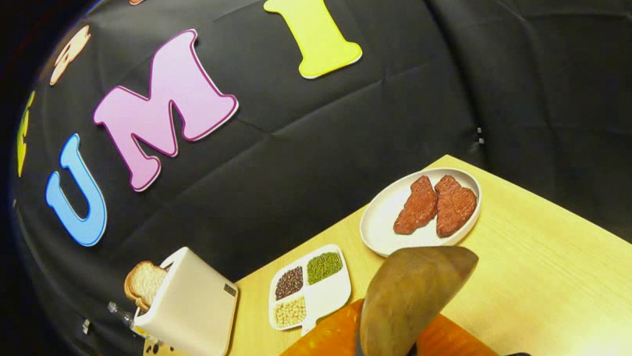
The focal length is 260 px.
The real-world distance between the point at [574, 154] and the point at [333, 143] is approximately 65.2 cm.
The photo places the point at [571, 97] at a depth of 33.0 cm.
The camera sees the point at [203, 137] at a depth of 53.3 cm.
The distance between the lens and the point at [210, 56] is 49.3 cm.
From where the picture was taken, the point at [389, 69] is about 57.9 cm away.
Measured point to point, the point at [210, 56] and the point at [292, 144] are 32.8 cm apart.
